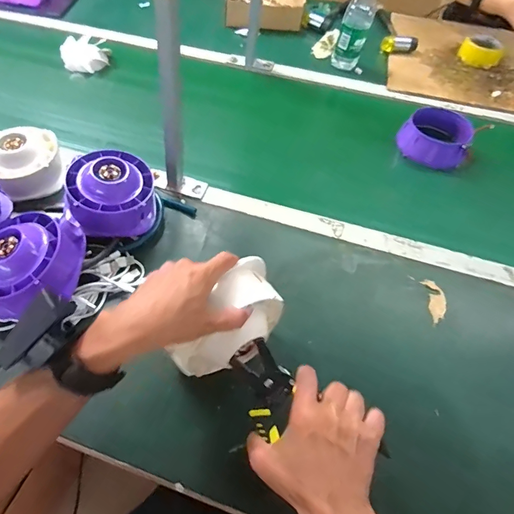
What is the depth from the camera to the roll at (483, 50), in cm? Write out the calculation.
Opposite edges: (456, 52), (504, 52)
Actual span across the line of sight ≈ 11.3 cm
Apparent span = 504 - 456 = 48 px
Focal length ≈ 390 px
Distance from the camera = focal length × actual span / apparent span = 390 × 11.3 / 48 = 91.8 cm
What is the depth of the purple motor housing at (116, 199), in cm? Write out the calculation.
Opposite edges: (64, 193), (156, 193)
Actual span across the line of sight ≈ 14.0 cm
Apparent span = 156 - 64 = 92 px
Distance from the camera = focal length × actual span / apparent span = 390 × 14.0 / 92 = 59.3 cm
